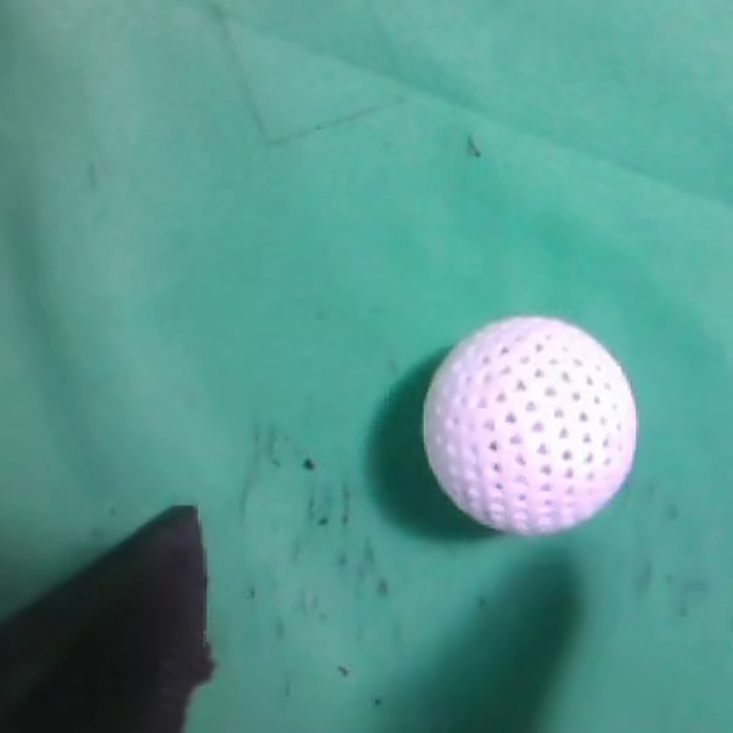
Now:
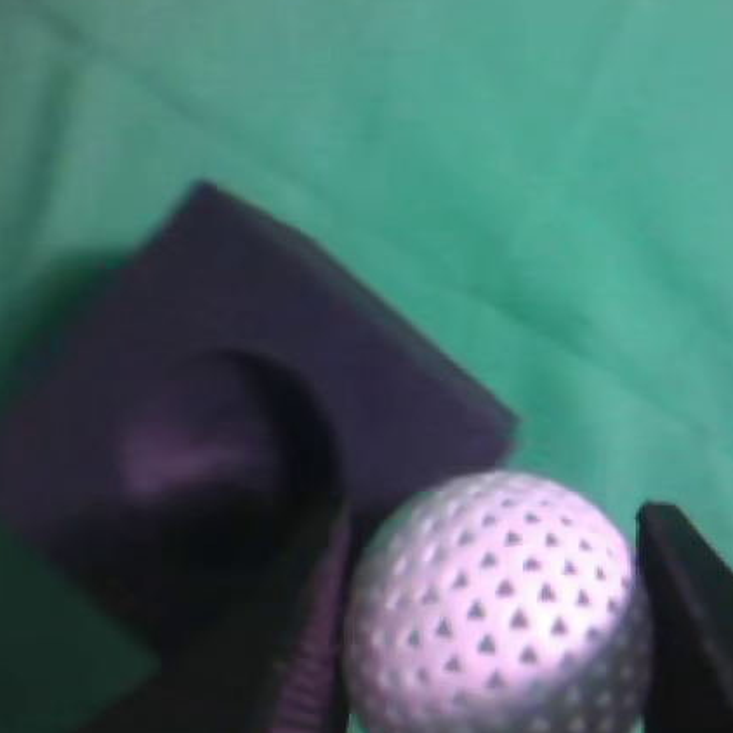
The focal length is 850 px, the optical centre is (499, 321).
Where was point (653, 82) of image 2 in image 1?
out of view
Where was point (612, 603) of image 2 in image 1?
moved
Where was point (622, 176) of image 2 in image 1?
out of view
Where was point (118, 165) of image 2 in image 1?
out of view
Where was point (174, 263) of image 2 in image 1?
out of view
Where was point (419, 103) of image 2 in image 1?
out of view
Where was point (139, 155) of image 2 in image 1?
out of view
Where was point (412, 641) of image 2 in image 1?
out of view
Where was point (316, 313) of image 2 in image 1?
out of view
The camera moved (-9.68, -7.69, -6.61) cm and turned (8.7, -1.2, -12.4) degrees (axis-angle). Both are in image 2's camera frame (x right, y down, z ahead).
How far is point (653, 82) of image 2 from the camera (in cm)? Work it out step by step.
Same point in image 1: out of view, so can't triangulate
Depth ≈ 25.8 cm
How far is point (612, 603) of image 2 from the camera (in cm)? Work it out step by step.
Same point in image 1: it moved, so can't triangulate
Depth ≈ 9.8 cm
